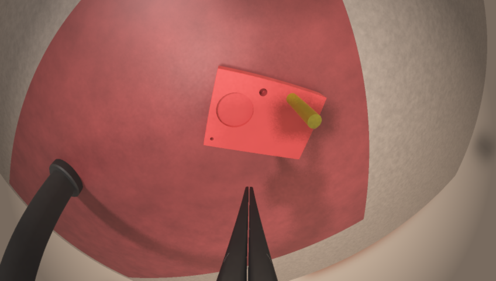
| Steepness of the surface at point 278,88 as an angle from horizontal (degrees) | 0 |
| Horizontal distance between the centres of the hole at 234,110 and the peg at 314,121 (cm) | 6.6 |
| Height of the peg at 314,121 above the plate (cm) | 5.9 |
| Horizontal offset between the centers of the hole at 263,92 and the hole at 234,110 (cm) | 3.7 |
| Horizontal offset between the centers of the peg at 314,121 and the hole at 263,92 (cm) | 3.4 |
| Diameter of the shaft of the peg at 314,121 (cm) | 1.4 |
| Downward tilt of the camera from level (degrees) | 58 |
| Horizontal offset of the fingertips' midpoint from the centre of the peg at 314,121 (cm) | 6.7 |
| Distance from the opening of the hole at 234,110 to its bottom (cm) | 0.4 |
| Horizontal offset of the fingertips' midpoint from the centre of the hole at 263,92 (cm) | 4.5 |
